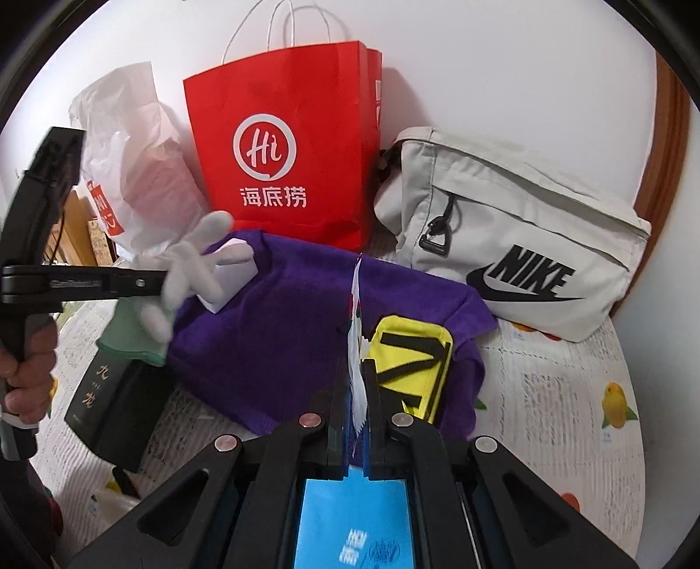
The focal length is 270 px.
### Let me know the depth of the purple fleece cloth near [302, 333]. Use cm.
Close to 27.3 cm.

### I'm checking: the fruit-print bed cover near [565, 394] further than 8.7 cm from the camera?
Yes

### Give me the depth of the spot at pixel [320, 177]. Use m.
The spot at pixel [320, 177] sits about 0.282 m away.

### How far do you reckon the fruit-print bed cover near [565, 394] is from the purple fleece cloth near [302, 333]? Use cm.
About 29.7 cm, straight-line.

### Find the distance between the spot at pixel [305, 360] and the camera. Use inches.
That's 9.9 in.

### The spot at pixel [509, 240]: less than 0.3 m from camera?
Yes

